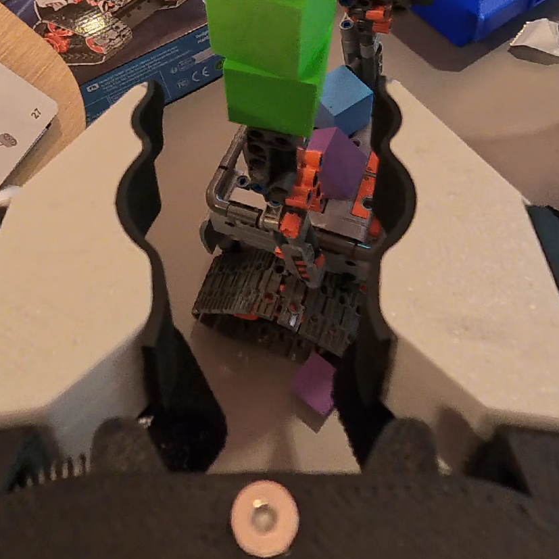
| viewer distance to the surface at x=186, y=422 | 35.5 centimetres |
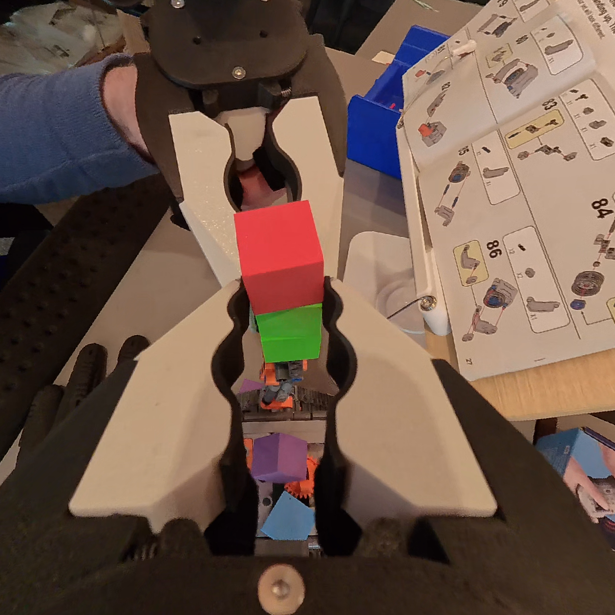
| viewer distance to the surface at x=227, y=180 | 17.6 centimetres |
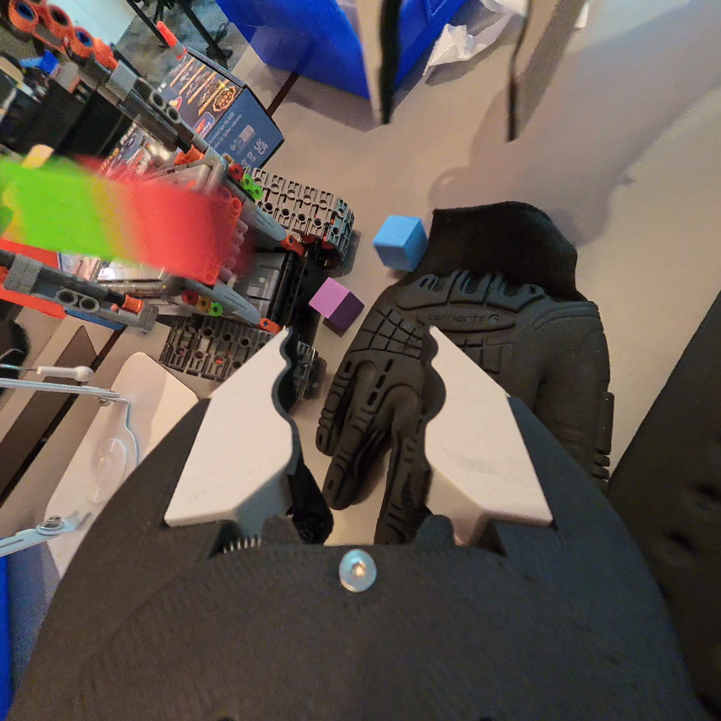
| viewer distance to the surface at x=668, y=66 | 18.4 centimetres |
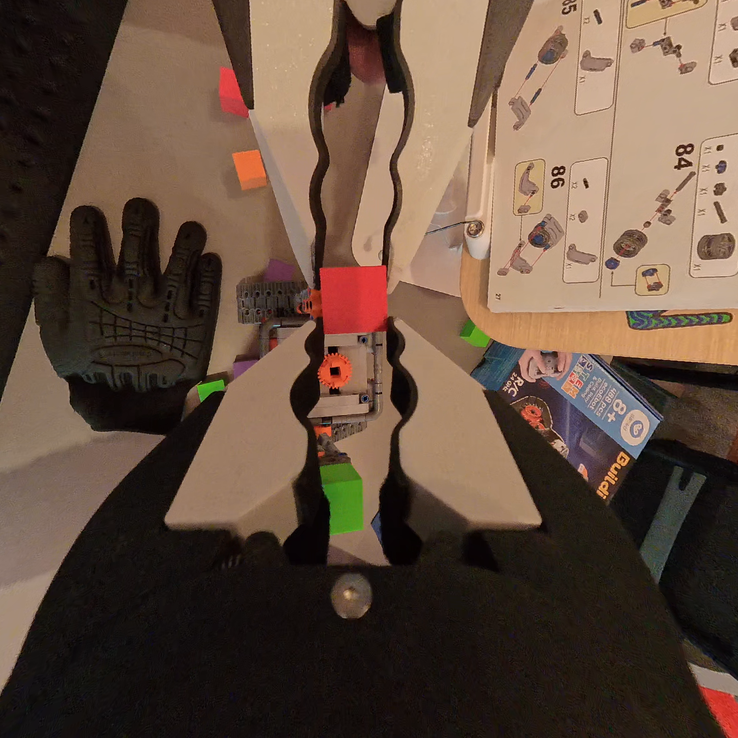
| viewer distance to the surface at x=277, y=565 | 5.4 centimetres |
